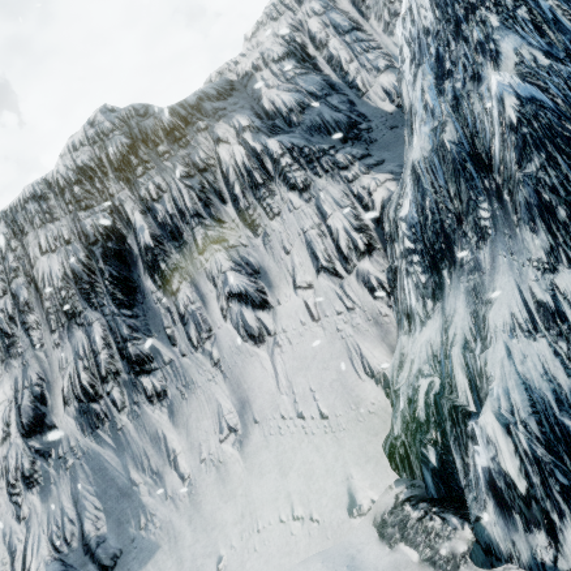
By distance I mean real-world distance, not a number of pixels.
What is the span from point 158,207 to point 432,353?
465 cm

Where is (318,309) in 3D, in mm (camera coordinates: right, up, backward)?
(395, -318, -5434)

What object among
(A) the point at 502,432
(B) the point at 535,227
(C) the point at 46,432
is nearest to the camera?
(A) the point at 502,432

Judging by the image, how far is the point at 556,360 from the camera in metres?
3.03

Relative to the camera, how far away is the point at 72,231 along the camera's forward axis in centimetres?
638

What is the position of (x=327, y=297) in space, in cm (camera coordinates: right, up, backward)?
(51, -17, -546)

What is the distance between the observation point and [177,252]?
247 inches

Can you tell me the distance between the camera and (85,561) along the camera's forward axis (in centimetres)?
425

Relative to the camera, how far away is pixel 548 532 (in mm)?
2592

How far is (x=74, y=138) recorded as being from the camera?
716cm

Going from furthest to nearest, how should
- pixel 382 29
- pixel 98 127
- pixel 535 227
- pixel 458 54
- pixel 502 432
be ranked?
pixel 382 29
pixel 98 127
pixel 458 54
pixel 535 227
pixel 502 432

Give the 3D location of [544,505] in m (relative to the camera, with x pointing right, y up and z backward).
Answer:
(1.50, -1.29, -2.60)

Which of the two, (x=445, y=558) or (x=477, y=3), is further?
(x=477, y=3)

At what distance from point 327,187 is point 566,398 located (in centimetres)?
413

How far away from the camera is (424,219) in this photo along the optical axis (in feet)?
14.8

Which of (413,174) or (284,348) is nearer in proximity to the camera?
(413,174)

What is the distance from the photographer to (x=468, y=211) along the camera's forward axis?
13.4ft

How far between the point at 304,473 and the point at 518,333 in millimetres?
2421

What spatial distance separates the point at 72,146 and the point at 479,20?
627 centimetres

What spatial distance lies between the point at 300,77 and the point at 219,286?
4.35 meters

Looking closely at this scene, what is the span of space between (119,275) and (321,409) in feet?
11.8

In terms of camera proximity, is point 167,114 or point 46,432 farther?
point 167,114

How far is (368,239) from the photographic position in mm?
5483
